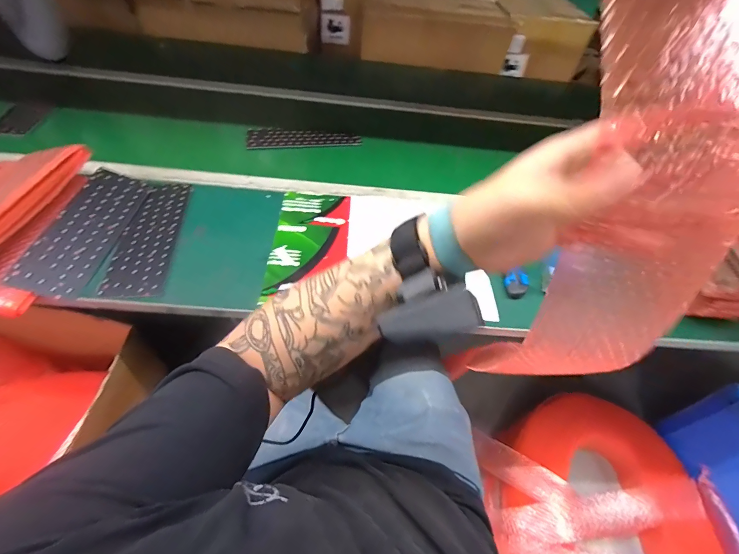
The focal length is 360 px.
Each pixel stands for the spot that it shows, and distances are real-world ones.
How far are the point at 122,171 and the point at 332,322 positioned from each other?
2.211ft

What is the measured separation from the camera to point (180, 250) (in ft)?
1.993

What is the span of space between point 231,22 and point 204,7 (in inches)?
3.43

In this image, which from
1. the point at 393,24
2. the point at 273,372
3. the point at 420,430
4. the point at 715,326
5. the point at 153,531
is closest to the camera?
the point at 153,531

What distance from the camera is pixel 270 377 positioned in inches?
12.44

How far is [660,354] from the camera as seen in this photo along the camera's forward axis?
4.500 feet

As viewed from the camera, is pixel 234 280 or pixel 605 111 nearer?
pixel 605 111

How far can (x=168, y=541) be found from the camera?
0.184 metres

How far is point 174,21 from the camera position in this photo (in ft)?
3.994

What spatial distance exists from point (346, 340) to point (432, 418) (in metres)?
0.327

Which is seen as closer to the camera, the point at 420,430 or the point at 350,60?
the point at 420,430

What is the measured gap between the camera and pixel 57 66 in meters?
1.001

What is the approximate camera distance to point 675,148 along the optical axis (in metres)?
0.201

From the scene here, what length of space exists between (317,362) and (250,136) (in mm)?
736

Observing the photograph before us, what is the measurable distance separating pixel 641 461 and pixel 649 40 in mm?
1318

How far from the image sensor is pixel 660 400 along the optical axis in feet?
4.576

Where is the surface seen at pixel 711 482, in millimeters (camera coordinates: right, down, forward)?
(957, 576, 1010)

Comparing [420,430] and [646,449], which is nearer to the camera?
[420,430]

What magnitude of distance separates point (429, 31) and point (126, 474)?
1.466 m

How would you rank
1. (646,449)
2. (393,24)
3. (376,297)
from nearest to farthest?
(376,297), (646,449), (393,24)

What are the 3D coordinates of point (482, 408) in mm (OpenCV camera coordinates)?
(385, 450, 1230)

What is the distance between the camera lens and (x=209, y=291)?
0.660 m

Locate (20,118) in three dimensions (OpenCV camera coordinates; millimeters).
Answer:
(-916, -417, 946)
